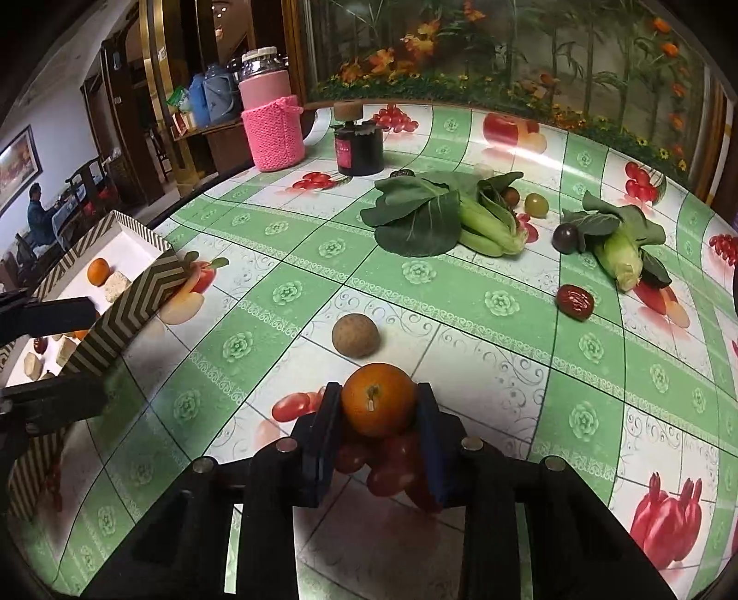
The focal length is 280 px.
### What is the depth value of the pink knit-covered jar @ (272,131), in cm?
29.6 cm.

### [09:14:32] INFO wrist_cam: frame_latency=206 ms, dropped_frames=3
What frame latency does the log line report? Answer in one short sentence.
The log line reports a frame latency of 206 ms.

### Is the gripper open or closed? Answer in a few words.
Closed around an orange fruit.

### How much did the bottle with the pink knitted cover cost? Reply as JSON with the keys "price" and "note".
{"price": null, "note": "The photo does not show what it cost, so I can't tell."}

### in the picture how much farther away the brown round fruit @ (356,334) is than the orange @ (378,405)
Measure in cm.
3.6 cm.

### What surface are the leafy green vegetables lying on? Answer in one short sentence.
They are on a table covered with a green and white checked cloth printed with fruit.

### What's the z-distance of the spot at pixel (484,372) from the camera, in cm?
13.6 cm.

